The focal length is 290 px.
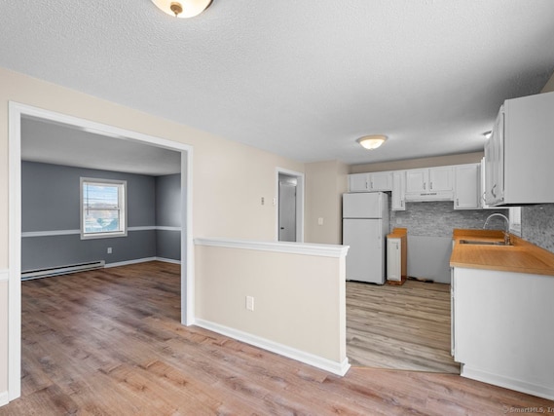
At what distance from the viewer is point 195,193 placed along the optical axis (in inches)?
130

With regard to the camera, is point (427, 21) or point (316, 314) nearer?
point (427, 21)

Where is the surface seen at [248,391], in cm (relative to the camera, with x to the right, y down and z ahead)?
(-20, 130, 206)

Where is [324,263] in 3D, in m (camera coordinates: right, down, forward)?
(0.38, 0.45, 2.35)

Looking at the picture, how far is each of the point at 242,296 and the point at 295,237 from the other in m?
2.91

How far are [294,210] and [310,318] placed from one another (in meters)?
3.47

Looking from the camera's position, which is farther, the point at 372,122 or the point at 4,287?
the point at 372,122

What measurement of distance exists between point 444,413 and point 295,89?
246 centimetres

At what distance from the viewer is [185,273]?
10.7ft

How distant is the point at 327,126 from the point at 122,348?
3.09m

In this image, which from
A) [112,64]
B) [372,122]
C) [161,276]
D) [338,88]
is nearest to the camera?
[112,64]

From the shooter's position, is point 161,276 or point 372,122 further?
point 161,276

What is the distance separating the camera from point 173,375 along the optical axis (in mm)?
2251

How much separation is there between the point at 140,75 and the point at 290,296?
2.12m

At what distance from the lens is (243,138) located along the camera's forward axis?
150 inches

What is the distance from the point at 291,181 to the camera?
20.9 ft

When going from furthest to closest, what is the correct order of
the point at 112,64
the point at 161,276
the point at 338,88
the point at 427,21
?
the point at 161,276 > the point at 338,88 > the point at 112,64 > the point at 427,21

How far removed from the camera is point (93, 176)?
645 cm

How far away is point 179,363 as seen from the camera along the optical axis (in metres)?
2.42

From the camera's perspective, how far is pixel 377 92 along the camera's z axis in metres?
2.39

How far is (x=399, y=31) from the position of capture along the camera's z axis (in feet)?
5.17

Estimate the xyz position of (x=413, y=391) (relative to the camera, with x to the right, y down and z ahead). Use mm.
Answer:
(962, 1294, 2063)

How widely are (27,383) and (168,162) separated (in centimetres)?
410
